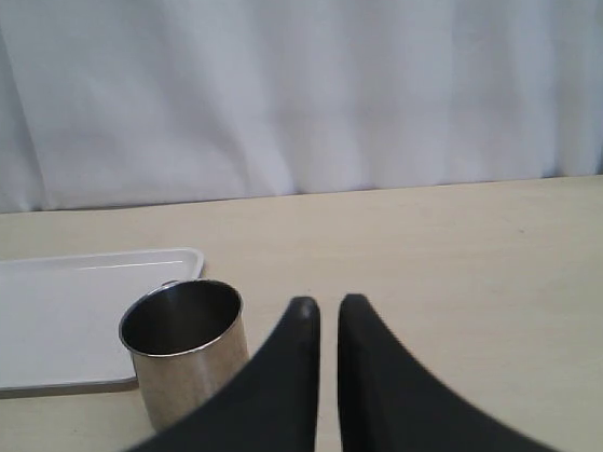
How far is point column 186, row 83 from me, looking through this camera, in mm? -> It's 659 mm away.
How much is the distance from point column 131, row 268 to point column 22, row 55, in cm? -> Looks like 30.5 cm.
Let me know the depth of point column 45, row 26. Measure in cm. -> Around 63.6 cm.
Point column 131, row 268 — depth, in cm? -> 58.5 cm.
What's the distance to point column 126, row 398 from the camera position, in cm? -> Looks like 41.4 cm.
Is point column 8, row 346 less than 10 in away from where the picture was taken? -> Nope.
